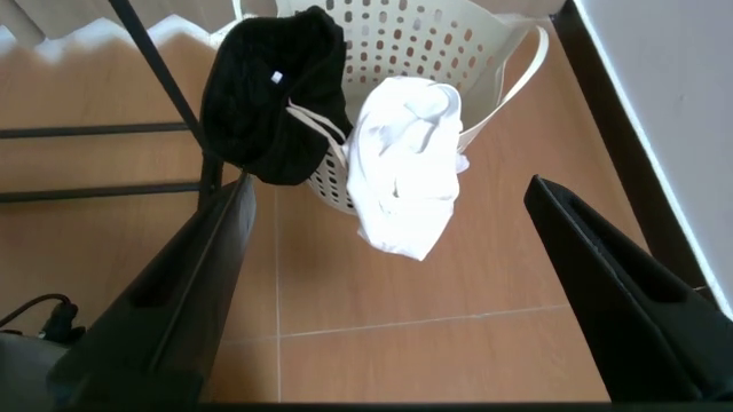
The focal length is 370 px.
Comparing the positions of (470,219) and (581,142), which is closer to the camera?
(470,219)

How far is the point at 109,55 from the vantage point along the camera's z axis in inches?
39.03

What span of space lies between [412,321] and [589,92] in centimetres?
79.6

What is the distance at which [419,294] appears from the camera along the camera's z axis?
0.776 meters

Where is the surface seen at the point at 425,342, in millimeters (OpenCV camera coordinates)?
(121, 270, 735)

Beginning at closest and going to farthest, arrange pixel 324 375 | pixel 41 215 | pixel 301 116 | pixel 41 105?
pixel 301 116
pixel 324 375
pixel 41 215
pixel 41 105

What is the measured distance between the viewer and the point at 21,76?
0.946 meters

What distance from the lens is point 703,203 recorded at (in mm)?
730

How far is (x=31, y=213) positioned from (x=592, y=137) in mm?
1354

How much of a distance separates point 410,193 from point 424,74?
434 mm

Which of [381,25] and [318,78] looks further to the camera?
[381,25]

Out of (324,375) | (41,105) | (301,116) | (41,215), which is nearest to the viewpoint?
(301,116)

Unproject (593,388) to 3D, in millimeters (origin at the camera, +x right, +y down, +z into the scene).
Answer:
(445, 354, 715)

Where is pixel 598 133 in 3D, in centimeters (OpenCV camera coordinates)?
(62.2, -19.4, 98.2)

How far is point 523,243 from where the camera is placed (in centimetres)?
83.9

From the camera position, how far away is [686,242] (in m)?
0.764

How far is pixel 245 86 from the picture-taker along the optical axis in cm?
53.2

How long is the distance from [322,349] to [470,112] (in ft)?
1.750

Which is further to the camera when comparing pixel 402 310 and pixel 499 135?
pixel 499 135

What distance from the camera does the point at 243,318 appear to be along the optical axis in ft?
2.407

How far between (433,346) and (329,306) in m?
0.221

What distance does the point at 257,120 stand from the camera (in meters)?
0.523

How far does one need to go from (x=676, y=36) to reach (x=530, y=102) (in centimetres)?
32.3
